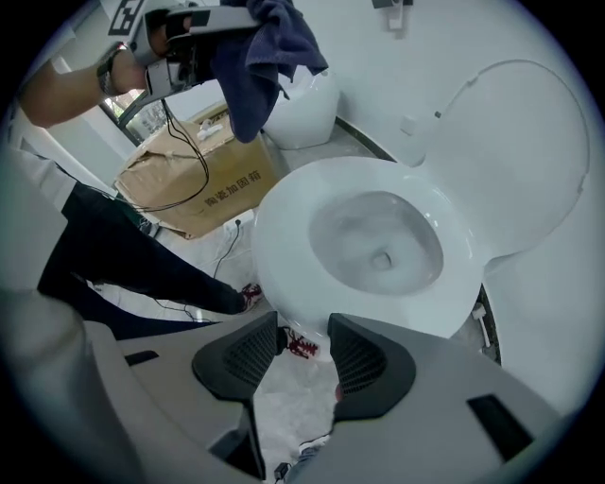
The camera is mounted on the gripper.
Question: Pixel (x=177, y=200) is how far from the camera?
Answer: Approx. 59.2 centimeters

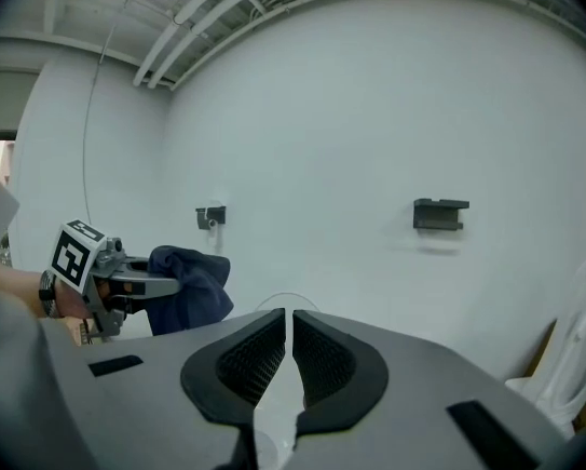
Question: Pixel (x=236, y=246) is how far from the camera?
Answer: Approx. 90.9 centimeters

